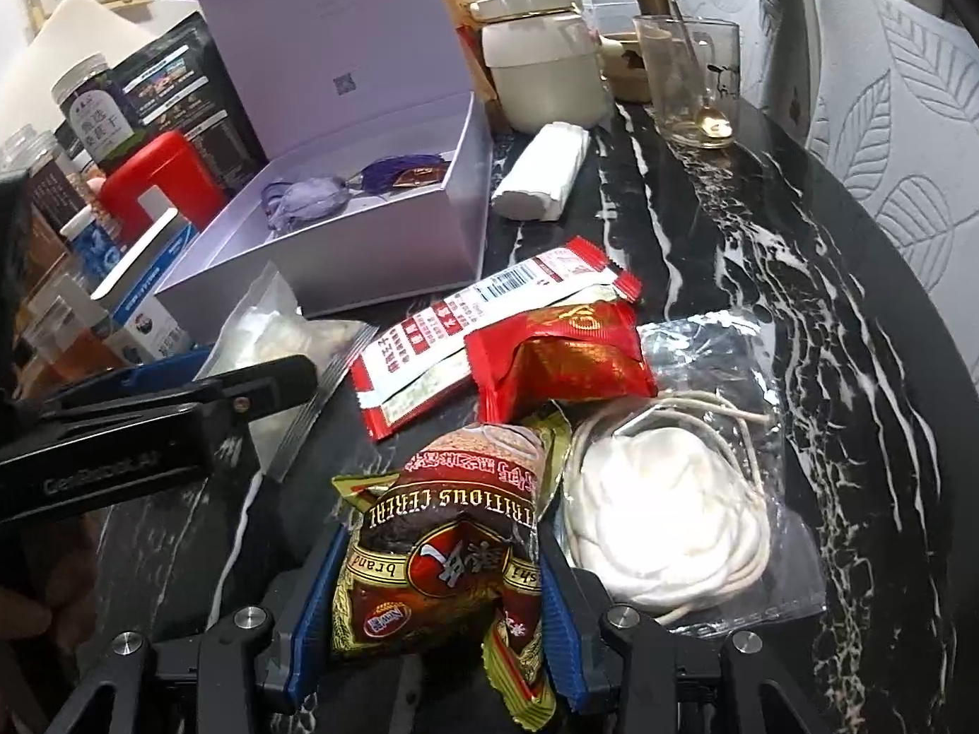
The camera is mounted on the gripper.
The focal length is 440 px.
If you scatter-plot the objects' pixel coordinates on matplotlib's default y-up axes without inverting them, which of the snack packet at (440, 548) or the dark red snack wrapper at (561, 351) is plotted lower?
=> The dark red snack wrapper
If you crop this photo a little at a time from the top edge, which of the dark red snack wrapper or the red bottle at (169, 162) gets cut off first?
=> The red bottle
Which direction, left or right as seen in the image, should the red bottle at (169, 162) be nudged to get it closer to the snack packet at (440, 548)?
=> Right
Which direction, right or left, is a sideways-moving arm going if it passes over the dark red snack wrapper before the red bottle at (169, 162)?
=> Left
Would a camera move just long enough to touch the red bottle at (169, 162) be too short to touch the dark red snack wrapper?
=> No
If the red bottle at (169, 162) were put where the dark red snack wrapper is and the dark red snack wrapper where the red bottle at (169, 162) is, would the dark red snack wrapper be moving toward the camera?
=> No
